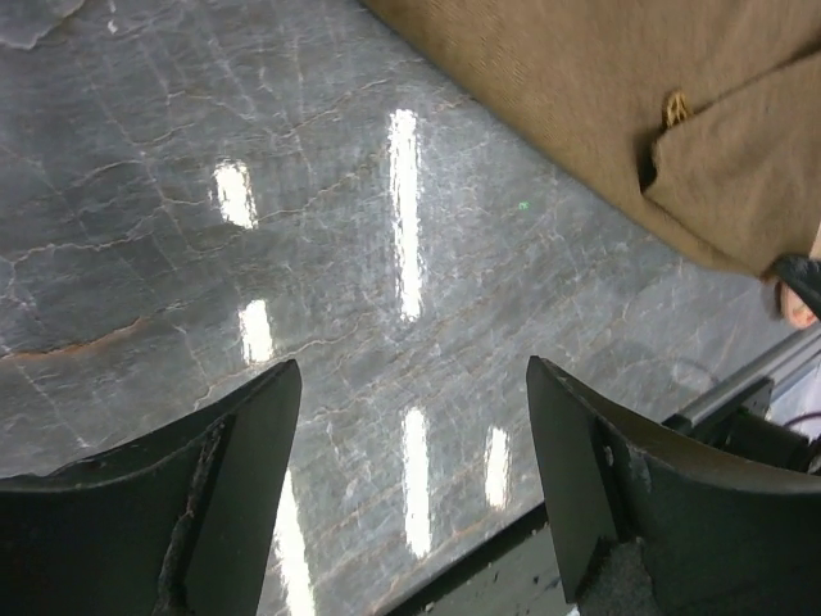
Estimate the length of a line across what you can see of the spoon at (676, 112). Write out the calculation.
Physical size: about 1.9 cm
Edges: (676, 90), (676, 125)
Apparent size = 125 - 90 = 35 px
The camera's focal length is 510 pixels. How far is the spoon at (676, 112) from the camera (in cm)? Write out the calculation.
Distance = focal length * physical size / apparent size = 510 * 1.9 / 35 = 27.7 cm
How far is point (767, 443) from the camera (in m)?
0.46
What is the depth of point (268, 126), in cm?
15.8
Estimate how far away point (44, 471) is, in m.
0.15
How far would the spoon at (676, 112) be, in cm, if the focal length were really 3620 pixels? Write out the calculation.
Distance = focal length * physical size / apparent size = 3620 * 1.9 / 35 = 196.5 cm
